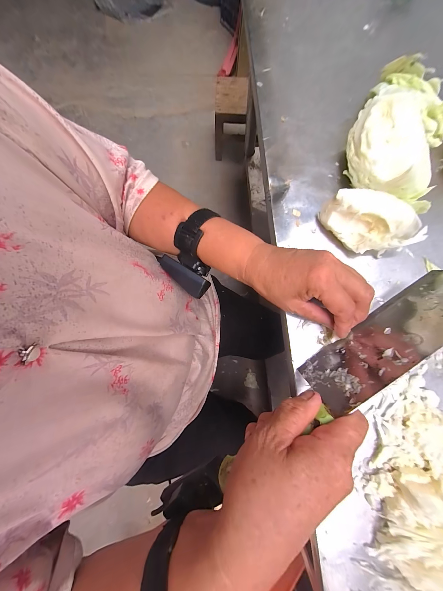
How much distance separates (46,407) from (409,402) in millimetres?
349

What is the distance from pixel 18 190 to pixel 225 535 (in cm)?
25.8

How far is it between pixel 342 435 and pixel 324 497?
0.04 meters

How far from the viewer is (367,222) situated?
236 mm

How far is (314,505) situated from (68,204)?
279mm

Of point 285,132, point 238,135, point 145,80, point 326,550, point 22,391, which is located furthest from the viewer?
point 145,80

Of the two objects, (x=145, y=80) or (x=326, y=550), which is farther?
(x=145, y=80)

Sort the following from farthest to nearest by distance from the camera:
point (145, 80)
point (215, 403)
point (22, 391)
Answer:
point (145, 80)
point (215, 403)
point (22, 391)

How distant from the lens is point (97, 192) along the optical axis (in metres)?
0.22

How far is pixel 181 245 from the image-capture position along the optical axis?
26.2 cm

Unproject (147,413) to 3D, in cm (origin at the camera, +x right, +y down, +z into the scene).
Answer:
(-8.9, 14.2, 25.2)

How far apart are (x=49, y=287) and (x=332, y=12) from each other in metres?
0.57

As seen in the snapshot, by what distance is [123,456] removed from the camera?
8.96 inches

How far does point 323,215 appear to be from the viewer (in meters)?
0.26

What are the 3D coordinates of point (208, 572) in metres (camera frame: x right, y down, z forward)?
(-0.008, 0.165, 0.125)

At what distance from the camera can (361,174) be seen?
0.818ft

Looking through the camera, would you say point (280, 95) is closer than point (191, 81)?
Yes

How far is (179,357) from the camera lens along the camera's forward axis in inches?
12.15

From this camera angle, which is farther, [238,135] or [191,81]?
[191,81]

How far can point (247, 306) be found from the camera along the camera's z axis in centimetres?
52.5

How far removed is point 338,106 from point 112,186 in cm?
33.4

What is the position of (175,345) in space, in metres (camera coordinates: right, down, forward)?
(-0.066, 0.072, 0.303)

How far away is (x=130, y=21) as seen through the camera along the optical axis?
4.154 ft
